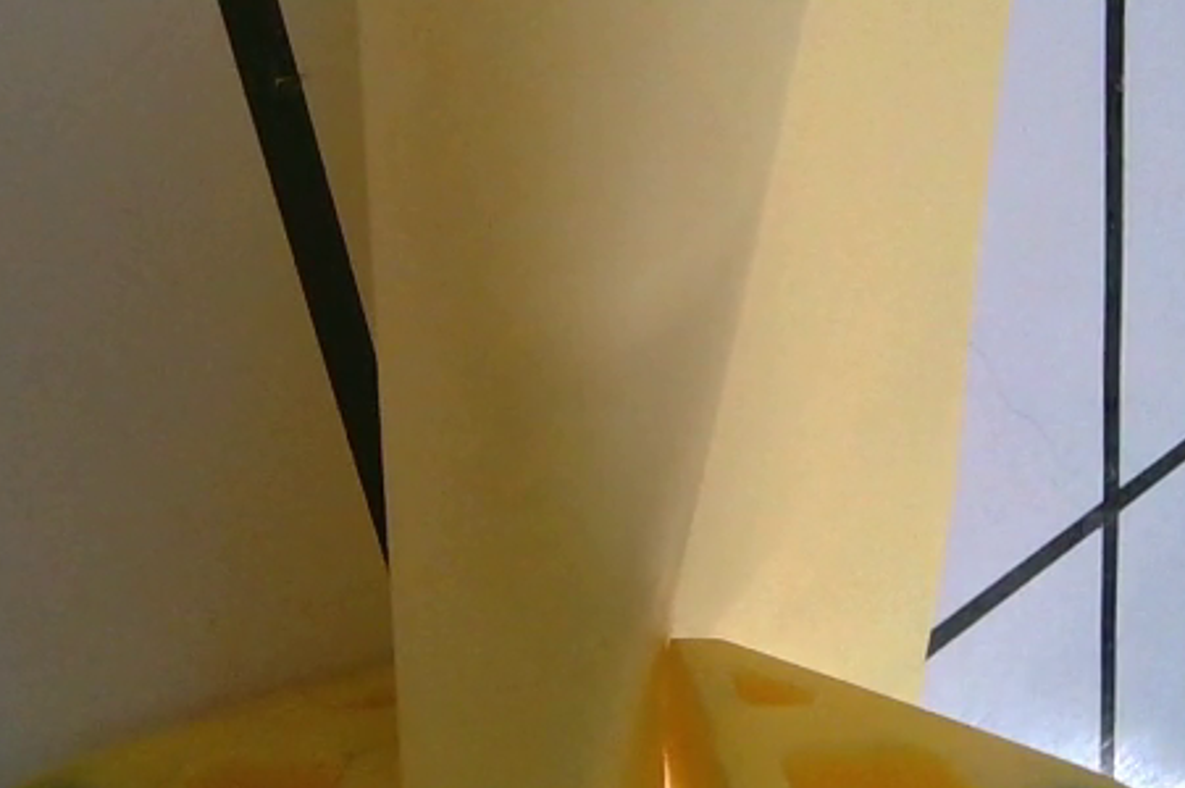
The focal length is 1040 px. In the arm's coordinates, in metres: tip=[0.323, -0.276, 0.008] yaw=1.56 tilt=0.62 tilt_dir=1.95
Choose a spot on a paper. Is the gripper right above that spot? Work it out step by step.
Paper: at (679, 198)
Where the gripper would land: (557, 686)
Error right in the image ≈ 0.010 m
Error up in the image ≈ 0.043 m
Image right, in the arm's axes = (cos(yaw), sin(yaw)) = (cos(1.56), sin(1.56)) = (0.011, 1.000)
Image up, in the arm's axes = (-sin(yaw), cos(yaw)) = (-1.000, 0.011)
Move = error right × image right + error up × image up = 0.010 × (0.011, 1.000) + 0.043 × (-1.000, 0.011) = (-0.043, 0.010) m
Goal = tip + move = (0.323, -0.276) + (-0.043, 0.010) = (0.280, -0.266) m
Length of the move = √((-0.043)² + 0.010²) = 0.044 m
Lined up (within 0.02 m)? 0.044 ≥ 0.02, so no
